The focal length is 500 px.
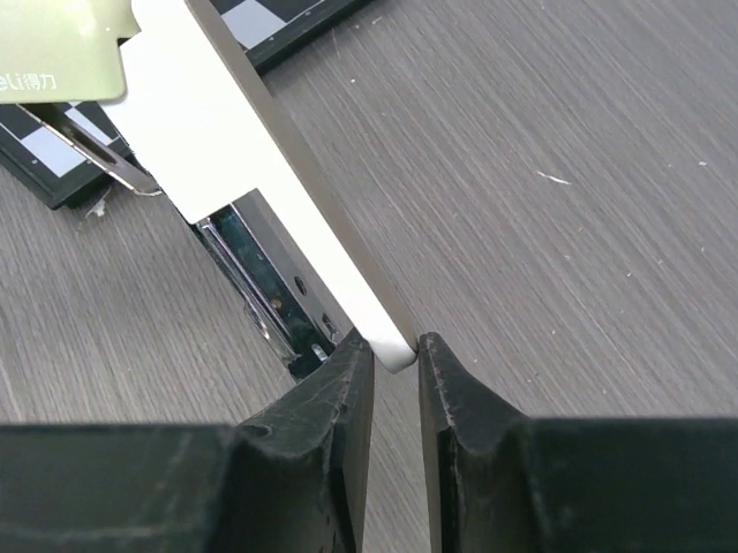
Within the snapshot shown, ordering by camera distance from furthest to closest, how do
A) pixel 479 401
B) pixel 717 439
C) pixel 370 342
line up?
pixel 370 342 → pixel 479 401 → pixel 717 439

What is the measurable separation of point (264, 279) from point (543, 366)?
0.213m

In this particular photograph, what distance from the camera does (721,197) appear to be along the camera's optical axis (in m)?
0.344

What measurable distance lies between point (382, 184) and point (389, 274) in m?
0.064

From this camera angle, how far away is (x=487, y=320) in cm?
29.4

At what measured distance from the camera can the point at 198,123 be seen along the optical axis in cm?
10.5

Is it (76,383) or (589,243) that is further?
(589,243)

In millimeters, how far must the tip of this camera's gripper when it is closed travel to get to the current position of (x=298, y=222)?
54

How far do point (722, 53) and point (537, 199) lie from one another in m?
0.250

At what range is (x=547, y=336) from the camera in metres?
0.292

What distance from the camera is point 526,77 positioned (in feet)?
1.239

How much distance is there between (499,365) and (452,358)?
0.591 ft

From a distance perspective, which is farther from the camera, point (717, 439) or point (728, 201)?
point (728, 201)

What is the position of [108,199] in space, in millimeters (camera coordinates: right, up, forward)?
(-156, 46, 311)

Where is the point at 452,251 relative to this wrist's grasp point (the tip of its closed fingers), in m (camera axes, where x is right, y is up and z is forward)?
(0.045, 0.036, 0.162)

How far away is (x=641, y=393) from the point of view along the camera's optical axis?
280 mm

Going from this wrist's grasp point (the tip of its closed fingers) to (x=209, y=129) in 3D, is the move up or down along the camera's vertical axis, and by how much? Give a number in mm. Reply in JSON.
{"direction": "up", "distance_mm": 50}

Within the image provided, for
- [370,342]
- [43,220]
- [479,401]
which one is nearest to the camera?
[479,401]

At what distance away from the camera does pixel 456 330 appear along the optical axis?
29.0 cm

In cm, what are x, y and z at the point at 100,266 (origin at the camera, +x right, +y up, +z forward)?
(-15.2, 0.6, 29.4)

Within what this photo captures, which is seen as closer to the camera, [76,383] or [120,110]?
[120,110]

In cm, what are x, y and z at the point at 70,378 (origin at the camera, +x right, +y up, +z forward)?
(-15.4, -5.3, 26.7)

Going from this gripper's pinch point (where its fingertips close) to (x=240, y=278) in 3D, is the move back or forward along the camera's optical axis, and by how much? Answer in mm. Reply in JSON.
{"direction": "back", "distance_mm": 28}

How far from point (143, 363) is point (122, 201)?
0.341ft

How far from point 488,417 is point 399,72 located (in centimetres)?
33.8

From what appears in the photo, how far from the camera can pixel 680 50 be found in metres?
0.406

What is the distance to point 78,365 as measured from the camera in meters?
0.270
